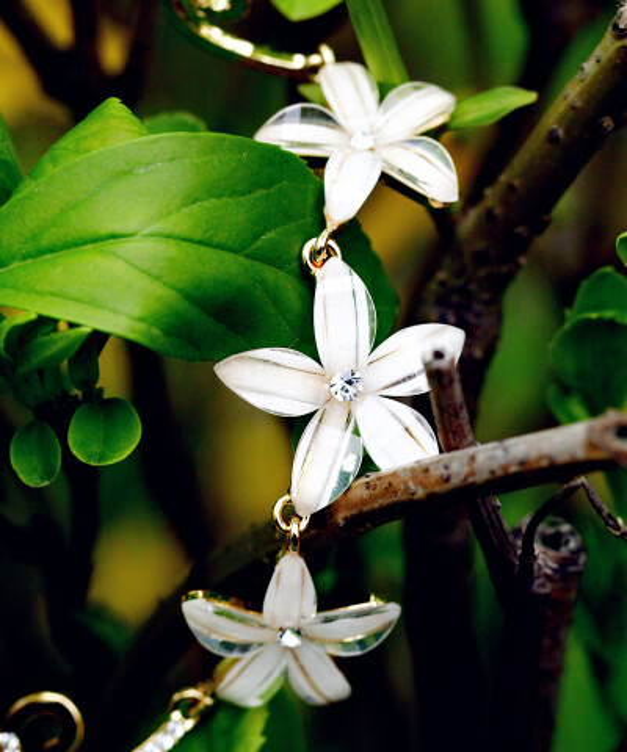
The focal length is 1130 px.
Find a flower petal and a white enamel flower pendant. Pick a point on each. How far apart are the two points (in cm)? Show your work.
Flower petal: at (325, 459), depth ≈ 11.1 cm
White enamel flower pendant: at (344, 387), depth ≈ 11.4 cm
Offset in the image plane ≈ 0.7 cm
Depth offset = 11.4 - 11.1 = 0.3 cm
Straight-line distance = √(offset in the image plane² + depth offset²) = √(0.7² + 0.3²) = 0.8 cm
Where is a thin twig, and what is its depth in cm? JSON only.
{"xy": [463, 439], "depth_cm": 10.0}
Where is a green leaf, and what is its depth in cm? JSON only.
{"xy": [91, 137], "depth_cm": 11.0}
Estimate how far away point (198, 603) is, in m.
0.116
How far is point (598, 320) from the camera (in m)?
0.138
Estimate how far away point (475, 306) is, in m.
0.143
